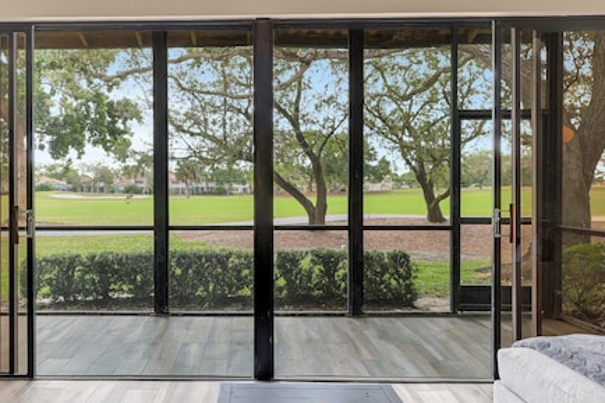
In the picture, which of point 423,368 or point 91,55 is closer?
point 423,368

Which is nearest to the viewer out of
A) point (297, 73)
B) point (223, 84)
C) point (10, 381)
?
point (10, 381)

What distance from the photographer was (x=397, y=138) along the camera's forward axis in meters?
5.74

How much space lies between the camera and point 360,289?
5.31 m

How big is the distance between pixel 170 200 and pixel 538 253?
139 inches

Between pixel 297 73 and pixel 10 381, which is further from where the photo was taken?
pixel 297 73

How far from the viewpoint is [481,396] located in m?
3.48

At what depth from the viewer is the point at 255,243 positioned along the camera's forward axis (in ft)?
11.7

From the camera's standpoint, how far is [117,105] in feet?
19.0

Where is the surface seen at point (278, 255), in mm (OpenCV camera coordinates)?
(-220, 474, 4845)

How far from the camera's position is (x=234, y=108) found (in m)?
5.61

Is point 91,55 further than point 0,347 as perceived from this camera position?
Yes

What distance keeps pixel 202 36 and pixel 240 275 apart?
2451 mm

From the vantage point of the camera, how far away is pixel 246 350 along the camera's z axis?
14.0 feet

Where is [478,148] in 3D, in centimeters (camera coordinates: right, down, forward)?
(178, -54, 586)

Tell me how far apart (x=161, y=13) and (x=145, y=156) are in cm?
259

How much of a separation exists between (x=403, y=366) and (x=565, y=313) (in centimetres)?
110

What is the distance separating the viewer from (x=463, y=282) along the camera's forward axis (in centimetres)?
575

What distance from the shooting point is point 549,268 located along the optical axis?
3.73 meters

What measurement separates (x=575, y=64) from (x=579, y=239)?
1113 millimetres

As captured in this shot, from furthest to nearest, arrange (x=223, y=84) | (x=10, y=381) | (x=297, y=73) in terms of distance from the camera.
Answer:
(x=223, y=84), (x=297, y=73), (x=10, y=381)

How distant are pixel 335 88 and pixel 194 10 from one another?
6.48ft

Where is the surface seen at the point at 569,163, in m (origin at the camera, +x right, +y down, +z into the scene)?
(1.69, -0.24, 3.74)
